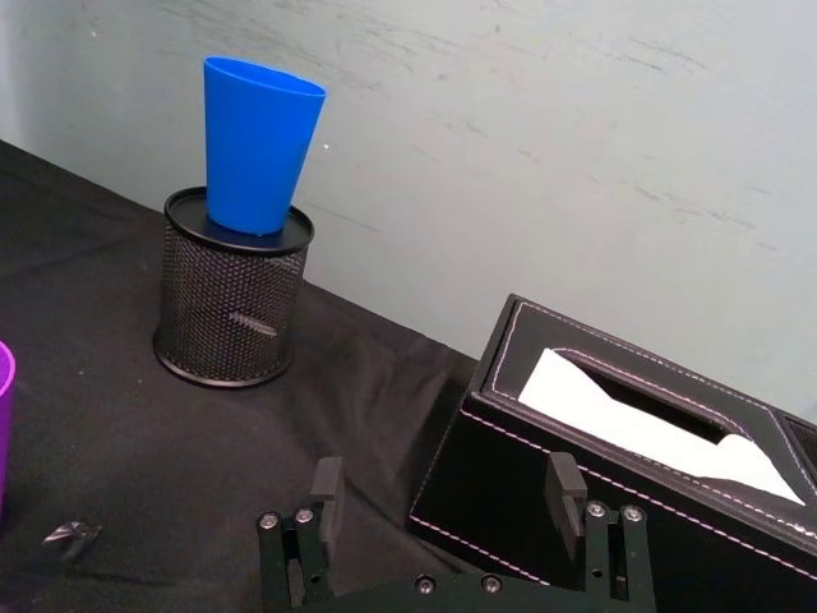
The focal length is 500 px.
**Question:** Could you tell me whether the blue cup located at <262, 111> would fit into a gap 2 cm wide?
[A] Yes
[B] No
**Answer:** B

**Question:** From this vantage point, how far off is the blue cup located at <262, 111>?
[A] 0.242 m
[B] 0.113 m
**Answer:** A

